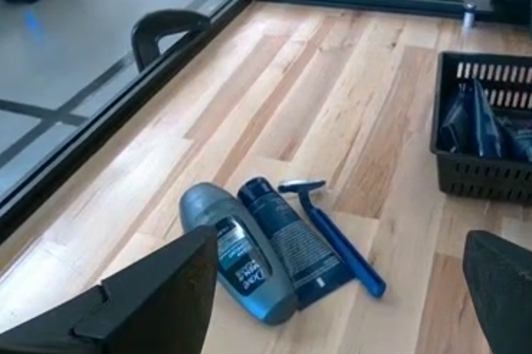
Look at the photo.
Query: Are my finger tips less than 16 cm off from the blue razor seen at 341,245?
Result: No.
